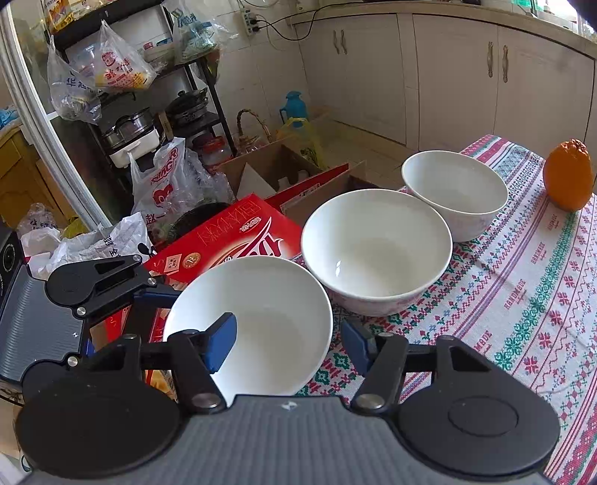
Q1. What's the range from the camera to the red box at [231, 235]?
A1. Depth: 54 cm.

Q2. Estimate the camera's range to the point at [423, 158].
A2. Looks like 26 cm.

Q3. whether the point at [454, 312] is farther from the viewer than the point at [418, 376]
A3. Yes.

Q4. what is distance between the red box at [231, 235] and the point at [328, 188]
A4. Approximately 30 cm.

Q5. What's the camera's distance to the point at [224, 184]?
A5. 99 cm.

